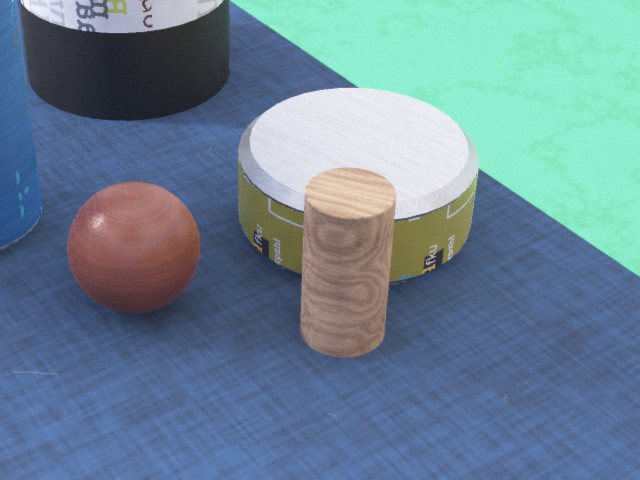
Comparing the cylinder near (346, 260) and the can near (363, 140), the more distant object is the can.
Comparing the spot at pixel (106, 238) and the spot at pixel (450, 109), the more distant object is the spot at pixel (450, 109).
Comparing the spot at pixel (223, 185) and the ball near (133, 247), the more distant object is the spot at pixel (223, 185).
